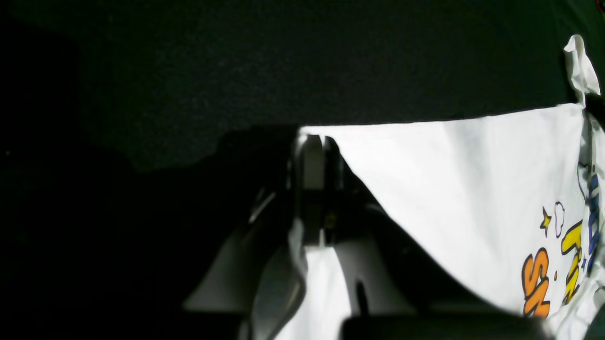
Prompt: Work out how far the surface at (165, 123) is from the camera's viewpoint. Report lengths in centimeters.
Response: 9.8 centimeters, roughly.

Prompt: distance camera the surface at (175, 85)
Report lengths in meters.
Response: About 0.100 meters.

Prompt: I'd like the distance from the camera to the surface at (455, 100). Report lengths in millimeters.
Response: 180 millimeters or so.

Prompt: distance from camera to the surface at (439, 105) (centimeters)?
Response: Its depth is about 17.2 centimeters.

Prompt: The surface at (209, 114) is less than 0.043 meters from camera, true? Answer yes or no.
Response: no

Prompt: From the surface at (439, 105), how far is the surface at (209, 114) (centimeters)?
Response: It's about 14.7 centimeters.

